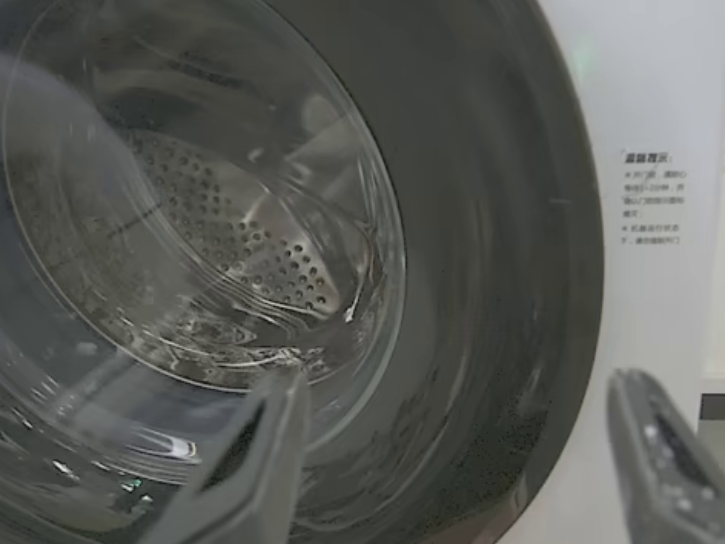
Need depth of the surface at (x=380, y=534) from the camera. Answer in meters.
~0.425 m

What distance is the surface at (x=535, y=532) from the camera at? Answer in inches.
~17.9 in

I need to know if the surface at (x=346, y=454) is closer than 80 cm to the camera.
yep

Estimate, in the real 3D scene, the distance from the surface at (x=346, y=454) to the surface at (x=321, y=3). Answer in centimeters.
~24.3 cm

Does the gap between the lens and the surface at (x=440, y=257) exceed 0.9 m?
nope

